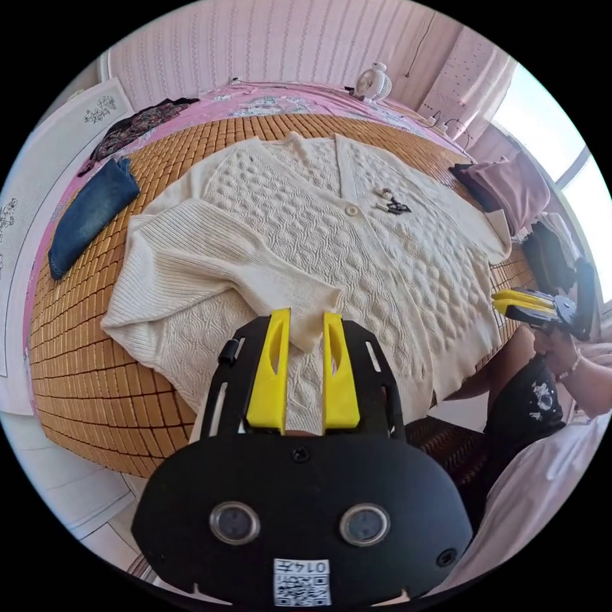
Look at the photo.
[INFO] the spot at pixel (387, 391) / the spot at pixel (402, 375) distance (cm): 13
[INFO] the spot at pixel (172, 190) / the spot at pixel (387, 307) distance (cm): 38
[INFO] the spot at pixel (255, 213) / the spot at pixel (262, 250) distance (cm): 6
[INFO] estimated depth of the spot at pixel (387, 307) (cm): 20
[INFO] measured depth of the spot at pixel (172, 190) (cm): 23
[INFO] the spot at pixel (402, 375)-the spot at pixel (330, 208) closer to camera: spot at pixel (402, 375)
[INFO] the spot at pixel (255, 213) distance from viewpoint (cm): 22
